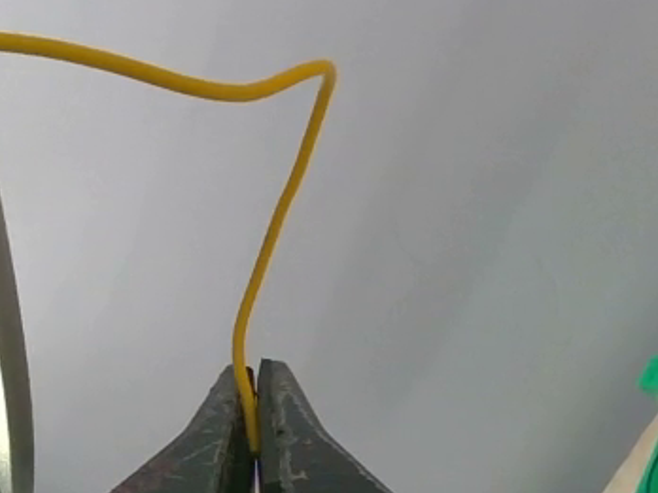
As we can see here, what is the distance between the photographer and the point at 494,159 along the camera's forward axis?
26.75 inches

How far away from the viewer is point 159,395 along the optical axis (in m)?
0.78

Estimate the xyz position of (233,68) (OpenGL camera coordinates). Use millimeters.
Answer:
(-83, 151, -696)

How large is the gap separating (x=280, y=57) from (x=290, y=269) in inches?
7.24

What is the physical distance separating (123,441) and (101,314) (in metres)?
0.13

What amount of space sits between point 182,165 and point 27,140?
0.500 feet

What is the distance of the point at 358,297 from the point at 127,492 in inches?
25.34

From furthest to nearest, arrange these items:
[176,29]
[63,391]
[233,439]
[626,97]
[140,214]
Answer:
1. [63,391]
2. [140,214]
3. [176,29]
4. [626,97]
5. [233,439]

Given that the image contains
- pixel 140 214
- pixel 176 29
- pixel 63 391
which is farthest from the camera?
pixel 63 391

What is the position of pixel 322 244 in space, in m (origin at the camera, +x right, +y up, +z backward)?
(-0.007, 0.001, -0.721)

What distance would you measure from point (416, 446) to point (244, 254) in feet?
0.78

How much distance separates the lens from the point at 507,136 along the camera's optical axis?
67.3 centimetres

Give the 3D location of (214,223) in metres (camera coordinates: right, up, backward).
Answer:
(-0.104, 0.020, -0.732)

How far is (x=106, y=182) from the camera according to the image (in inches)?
29.12

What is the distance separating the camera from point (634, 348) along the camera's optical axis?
0.70m

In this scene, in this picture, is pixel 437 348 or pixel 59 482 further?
pixel 59 482

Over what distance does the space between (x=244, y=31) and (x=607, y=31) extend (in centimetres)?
28.8

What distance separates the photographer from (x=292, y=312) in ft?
2.43

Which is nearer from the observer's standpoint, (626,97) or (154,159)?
(626,97)

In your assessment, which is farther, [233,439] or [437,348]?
[437,348]

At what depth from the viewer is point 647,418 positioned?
709mm

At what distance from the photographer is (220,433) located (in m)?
0.10

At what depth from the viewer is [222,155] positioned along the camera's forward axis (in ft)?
2.35
